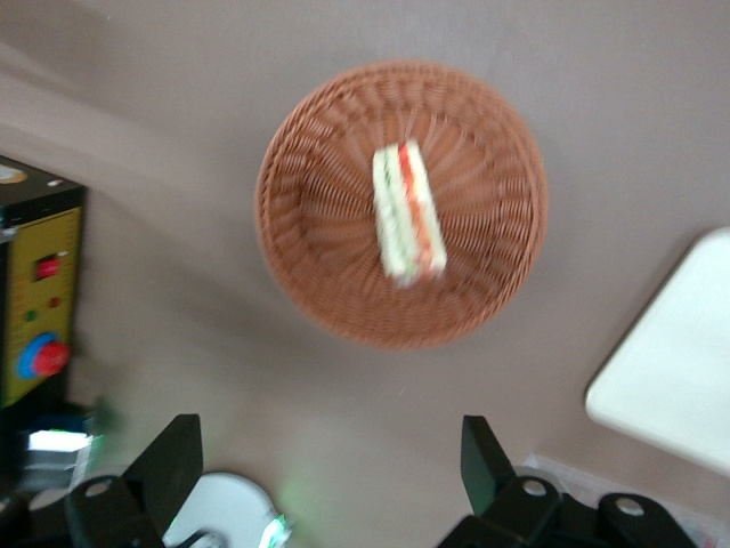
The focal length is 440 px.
**Question:** Hmm, which would you say is smaller in real life, the basket seen at (308, 262) or the sandwich?
**Answer:** The sandwich.

**Question:** Which way, left or right, should the tray seen at (673, 401) be dragged across the image to reach the sandwich?
**Answer:** Left.

**Question:** To end up at the tray seen at (673, 401), should the basket seen at (308, 262) be nudged left or right?
**Answer:** Right.

**Question:** Ignoring horizontal offset, is the tray seen at (673, 401) down or up from the sandwich in the frame?
**Answer:** Down.

**Question:** vertically in the picture, does the basket seen at (308, 262) go down or up to reach the tray seen at (673, 401)?
**Answer:** Down.

